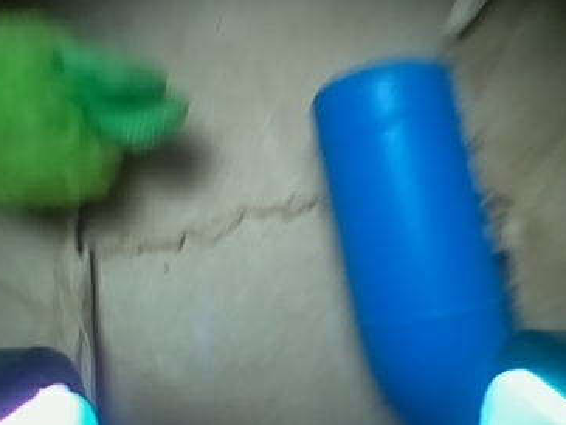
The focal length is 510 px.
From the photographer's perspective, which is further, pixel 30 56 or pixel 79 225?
pixel 79 225

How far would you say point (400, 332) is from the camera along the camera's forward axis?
108 mm

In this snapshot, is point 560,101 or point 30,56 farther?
point 560,101

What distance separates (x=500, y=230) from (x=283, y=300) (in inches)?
2.28

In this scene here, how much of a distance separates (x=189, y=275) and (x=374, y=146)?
0.191 feet

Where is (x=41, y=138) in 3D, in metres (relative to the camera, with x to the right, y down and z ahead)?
(-0.049, -0.015, 0.101)

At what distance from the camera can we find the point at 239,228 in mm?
136

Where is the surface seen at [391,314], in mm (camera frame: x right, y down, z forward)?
(23, 21, 109)

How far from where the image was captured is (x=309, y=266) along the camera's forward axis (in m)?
0.134

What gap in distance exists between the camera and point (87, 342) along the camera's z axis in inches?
5.03

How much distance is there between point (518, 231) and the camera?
5.18 inches

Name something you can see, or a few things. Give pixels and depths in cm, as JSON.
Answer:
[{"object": "blue bottle", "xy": [413, 275], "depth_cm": 10.8}]

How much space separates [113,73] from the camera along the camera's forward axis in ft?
0.342

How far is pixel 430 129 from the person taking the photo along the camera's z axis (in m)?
0.112

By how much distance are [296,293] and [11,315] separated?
2.96 inches

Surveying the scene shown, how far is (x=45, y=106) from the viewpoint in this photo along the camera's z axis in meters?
0.100

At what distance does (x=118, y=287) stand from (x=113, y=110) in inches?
1.93
